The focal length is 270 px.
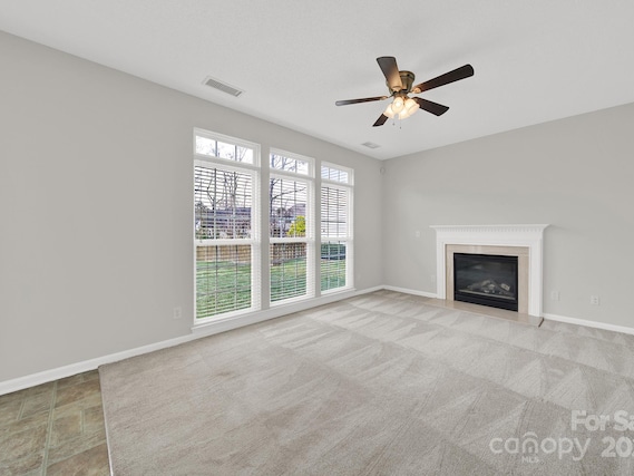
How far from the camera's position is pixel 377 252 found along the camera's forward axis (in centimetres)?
583

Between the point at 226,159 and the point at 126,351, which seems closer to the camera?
the point at 126,351

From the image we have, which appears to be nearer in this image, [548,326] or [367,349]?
[367,349]

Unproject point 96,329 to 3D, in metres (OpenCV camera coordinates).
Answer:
(-2.12, 0.89, 2.71)

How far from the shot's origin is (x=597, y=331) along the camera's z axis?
3.25 metres

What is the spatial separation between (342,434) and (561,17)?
3.34m

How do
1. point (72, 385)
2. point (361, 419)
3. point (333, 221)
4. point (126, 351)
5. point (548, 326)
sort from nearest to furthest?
point (361, 419)
point (72, 385)
point (126, 351)
point (548, 326)
point (333, 221)

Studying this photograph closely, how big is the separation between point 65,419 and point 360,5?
3590mm

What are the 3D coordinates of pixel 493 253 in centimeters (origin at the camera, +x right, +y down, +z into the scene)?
(296, 26, 434)

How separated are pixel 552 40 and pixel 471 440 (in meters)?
3.11

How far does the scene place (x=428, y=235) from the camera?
519cm

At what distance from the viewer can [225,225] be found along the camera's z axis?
11.8 ft

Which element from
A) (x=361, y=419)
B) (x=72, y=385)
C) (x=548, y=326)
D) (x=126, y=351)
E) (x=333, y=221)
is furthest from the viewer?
(x=333, y=221)

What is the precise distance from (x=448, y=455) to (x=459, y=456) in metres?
0.06

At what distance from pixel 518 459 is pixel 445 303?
3.32 m

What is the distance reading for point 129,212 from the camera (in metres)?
2.88

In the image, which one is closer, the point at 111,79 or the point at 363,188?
the point at 111,79

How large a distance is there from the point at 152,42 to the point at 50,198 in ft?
5.38

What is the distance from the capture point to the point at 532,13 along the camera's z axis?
6.22ft

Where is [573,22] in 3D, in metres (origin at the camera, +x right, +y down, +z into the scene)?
(1.97, -1.65, 1.96)

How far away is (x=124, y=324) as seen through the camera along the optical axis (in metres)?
2.86

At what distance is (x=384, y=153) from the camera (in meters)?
5.44

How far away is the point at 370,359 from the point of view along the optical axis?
2.69 metres
